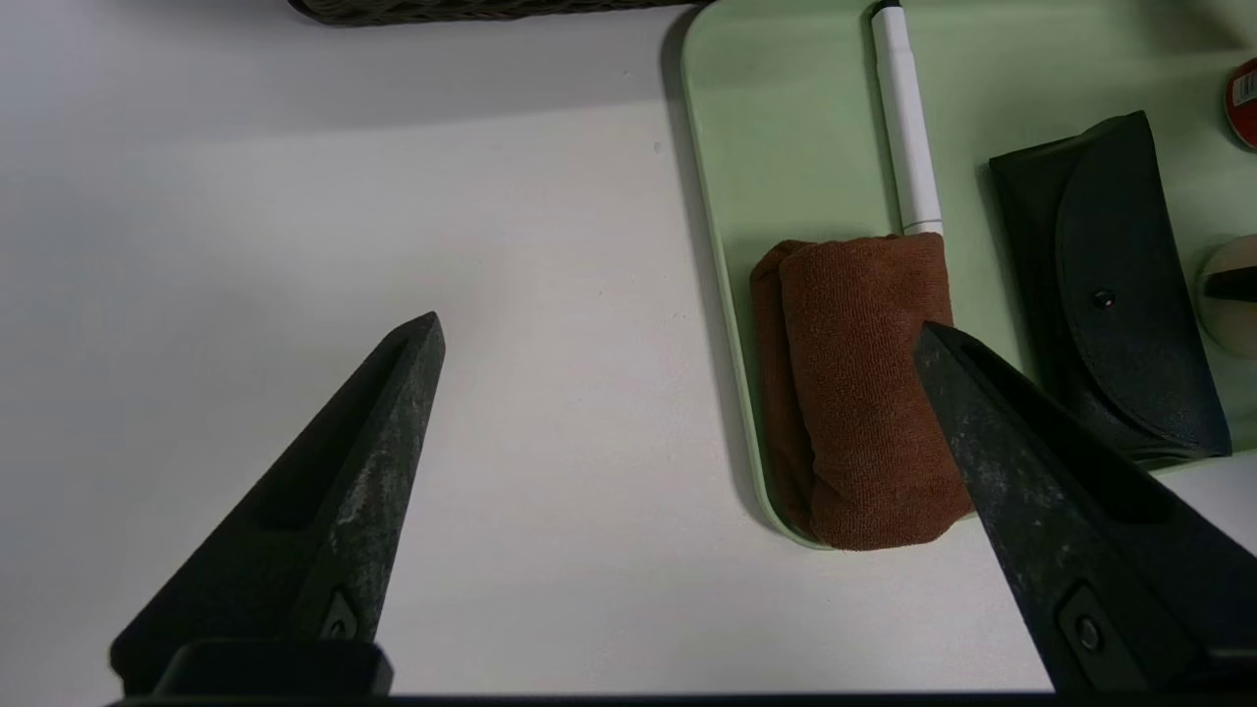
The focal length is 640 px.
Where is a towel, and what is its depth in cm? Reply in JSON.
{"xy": [863, 393], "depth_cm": 24.9}
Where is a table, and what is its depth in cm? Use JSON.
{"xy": [393, 246], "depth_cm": 27.9}
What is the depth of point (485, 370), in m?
0.281
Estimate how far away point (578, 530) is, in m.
0.281
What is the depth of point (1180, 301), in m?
0.300
